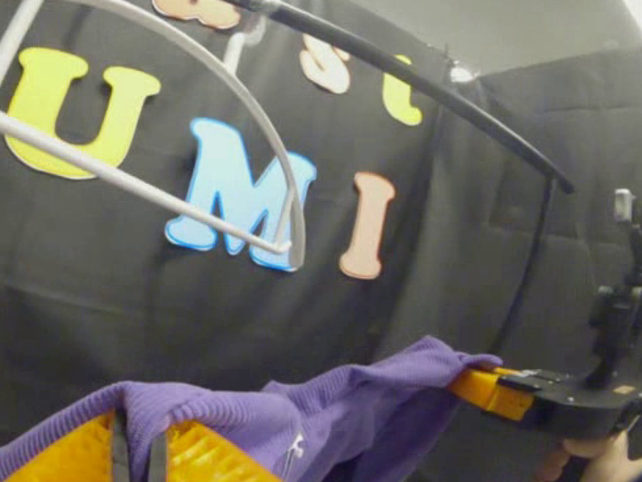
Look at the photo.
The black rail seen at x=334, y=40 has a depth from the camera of 30.0 cm.
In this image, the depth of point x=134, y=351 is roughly 67.3 cm.
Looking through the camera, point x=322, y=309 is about 88.1 cm away.
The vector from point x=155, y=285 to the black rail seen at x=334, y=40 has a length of 56.6 cm.
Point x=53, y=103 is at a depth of 68.3 cm.
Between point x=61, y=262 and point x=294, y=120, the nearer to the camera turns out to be point x=61, y=262.
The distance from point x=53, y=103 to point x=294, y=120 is 52.1 cm.
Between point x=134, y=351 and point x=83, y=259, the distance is 21.3 cm.
